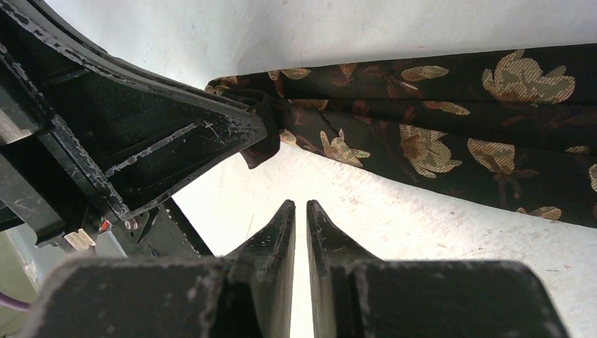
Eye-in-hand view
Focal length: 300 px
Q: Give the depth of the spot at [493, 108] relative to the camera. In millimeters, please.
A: 130
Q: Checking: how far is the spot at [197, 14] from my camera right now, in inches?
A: 8.5
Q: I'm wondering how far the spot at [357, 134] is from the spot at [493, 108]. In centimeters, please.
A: 6.2
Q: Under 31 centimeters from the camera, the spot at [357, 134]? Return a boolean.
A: true
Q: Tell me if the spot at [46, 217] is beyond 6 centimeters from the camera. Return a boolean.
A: true
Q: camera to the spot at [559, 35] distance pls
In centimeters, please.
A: 11.8
